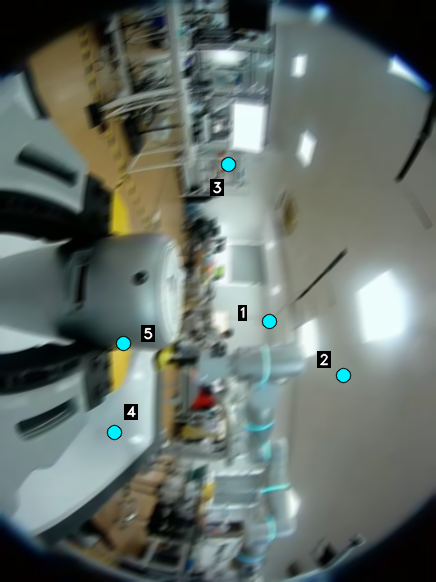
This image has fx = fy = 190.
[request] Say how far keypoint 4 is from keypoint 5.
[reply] Approx. 0.46 meters.
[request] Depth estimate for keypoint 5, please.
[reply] Approx. 0.08 meters.
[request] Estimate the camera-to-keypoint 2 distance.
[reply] Approx. 1.94 meters.
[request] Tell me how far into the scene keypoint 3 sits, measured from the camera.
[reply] Approx. 3.99 meters.
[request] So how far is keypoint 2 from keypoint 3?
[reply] Approx. 4.97 meters.
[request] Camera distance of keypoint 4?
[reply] Approx. 0.34 meters.
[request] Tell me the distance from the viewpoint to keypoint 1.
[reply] Approx. 5.14 meters.
